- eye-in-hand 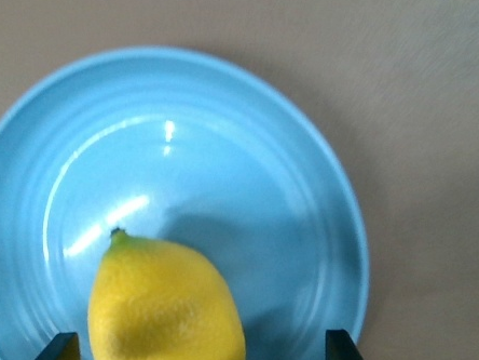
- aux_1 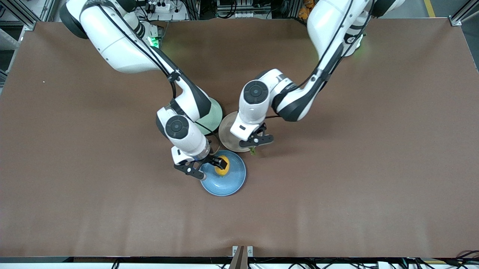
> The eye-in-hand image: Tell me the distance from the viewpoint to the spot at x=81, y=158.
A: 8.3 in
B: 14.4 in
A
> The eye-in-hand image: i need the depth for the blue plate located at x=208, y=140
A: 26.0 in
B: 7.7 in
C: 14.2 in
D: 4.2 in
B
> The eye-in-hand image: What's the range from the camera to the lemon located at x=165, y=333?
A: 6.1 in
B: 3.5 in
A
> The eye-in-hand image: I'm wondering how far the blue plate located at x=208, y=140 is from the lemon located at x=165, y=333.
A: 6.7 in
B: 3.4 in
B
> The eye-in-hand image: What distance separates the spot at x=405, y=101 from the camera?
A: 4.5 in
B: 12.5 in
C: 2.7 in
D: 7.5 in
D
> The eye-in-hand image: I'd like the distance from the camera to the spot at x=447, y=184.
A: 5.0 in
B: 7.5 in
B
